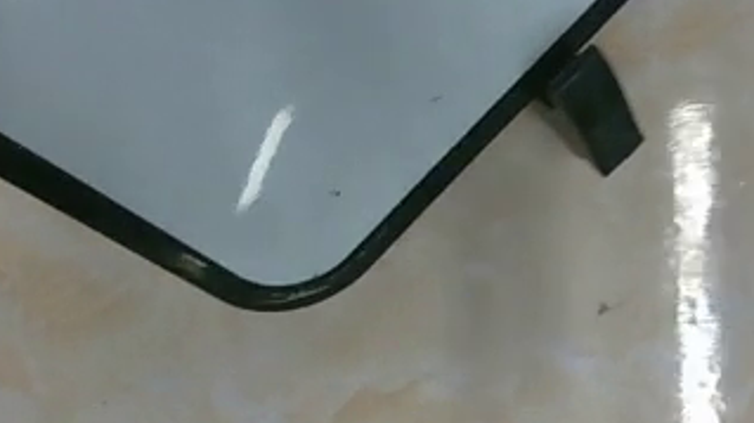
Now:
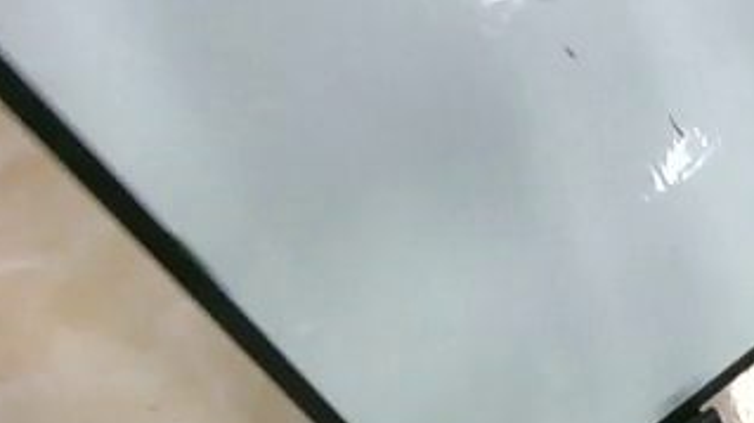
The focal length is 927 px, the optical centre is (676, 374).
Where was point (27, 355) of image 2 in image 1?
out of view
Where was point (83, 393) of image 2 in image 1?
out of view
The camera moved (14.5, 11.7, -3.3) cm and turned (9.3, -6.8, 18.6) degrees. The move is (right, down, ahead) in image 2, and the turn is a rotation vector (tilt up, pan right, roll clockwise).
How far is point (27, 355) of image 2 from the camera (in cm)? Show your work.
Same point in image 1: out of view, so can't triangulate
Depth by eye ≈ 25.1 cm
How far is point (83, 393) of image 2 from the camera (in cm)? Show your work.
Same point in image 1: out of view, so can't triangulate
Depth by eye ≈ 25.5 cm
